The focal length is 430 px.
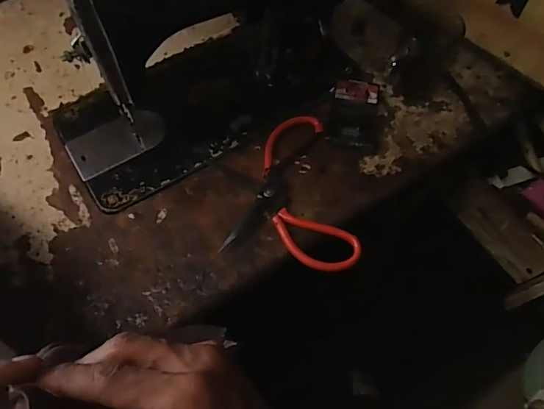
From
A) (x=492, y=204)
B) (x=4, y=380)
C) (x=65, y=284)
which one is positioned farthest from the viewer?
(x=492, y=204)

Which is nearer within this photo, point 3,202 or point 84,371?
point 84,371

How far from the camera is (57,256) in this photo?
453mm

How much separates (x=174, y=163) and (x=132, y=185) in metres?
0.054

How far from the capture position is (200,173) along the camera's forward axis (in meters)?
0.501

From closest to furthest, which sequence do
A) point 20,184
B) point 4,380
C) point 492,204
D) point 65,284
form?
1. point 4,380
2. point 65,284
3. point 20,184
4. point 492,204

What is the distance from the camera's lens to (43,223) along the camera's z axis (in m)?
0.471

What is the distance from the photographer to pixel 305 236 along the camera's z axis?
466 mm

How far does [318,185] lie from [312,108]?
0.350 feet

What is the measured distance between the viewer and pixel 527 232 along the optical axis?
533 mm

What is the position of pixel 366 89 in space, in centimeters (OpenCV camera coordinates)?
(11.8, -14.3, 53.3)

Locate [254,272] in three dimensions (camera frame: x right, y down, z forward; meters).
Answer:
(-0.018, 0.069, 0.436)

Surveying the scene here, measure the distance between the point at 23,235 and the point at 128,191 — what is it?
11.8 centimetres

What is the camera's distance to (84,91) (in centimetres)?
56.1

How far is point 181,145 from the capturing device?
51.7 cm

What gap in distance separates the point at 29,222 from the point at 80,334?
144mm

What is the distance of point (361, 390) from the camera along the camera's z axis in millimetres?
543

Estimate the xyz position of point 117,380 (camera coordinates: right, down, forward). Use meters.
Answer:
(-0.080, 0.092, 0.222)

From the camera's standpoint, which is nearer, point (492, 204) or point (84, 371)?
point (84, 371)

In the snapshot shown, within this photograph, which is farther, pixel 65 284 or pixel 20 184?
pixel 20 184

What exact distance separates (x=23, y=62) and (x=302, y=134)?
0.397 meters

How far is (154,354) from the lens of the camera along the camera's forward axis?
24.2 cm

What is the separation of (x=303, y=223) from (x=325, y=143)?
11.4 centimetres
